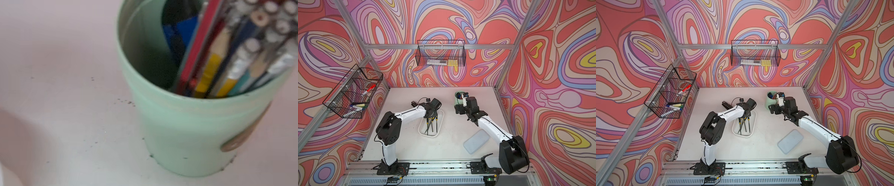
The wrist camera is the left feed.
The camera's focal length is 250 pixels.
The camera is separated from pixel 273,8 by 0.109 m.
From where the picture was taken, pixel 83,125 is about 0.307 m away.
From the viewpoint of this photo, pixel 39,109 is 0.322 m away.
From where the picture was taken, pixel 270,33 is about 0.106 m away.
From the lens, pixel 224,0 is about 0.117 m away.
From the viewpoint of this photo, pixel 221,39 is 0.114 m away.
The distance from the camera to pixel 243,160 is 0.272 m.
